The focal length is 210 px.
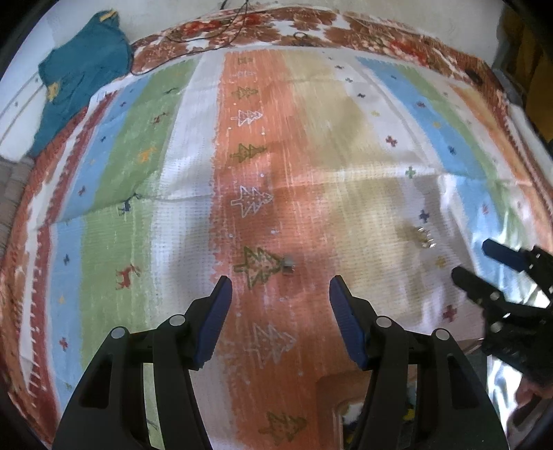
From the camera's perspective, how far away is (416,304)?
167mm

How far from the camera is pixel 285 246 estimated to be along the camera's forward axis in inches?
7.48

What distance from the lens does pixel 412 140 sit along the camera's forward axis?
0.247 metres

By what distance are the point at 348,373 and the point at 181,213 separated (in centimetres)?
21.6

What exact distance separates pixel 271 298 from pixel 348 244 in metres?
0.086

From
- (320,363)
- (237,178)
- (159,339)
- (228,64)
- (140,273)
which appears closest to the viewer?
(159,339)

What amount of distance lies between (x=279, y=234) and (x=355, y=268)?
0.077m

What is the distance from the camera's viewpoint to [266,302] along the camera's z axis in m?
0.168

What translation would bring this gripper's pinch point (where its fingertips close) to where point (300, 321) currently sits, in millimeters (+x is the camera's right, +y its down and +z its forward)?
(17, 42, 33)

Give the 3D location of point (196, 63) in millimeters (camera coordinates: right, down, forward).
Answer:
(-184, -362, 335)

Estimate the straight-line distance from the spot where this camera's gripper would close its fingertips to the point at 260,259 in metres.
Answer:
0.057

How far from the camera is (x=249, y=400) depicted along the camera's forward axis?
5.03 inches

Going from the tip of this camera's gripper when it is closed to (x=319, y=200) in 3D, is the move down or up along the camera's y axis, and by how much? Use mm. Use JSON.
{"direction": "up", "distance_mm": 62}

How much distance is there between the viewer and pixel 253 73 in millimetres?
307

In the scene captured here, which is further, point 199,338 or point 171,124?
point 171,124

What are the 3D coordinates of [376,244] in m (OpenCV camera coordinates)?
(0.093, 0.016, 0.190)

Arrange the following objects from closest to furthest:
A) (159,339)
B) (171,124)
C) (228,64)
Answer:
1. (159,339)
2. (171,124)
3. (228,64)

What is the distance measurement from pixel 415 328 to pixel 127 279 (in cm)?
28.7

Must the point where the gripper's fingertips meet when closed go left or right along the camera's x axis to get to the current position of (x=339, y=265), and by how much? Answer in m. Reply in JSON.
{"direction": "right", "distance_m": 0.053}

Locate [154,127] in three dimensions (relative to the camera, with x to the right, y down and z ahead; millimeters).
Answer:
(-189, -151, 252)

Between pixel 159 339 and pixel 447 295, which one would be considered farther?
pixel 447 295

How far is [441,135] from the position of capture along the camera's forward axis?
263 mm

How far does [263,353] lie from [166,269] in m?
0.115

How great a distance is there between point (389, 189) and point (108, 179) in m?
0.361

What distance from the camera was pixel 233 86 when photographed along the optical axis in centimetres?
28.7

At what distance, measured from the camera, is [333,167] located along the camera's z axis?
222 mm

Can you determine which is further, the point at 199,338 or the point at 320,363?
the point at 320,363
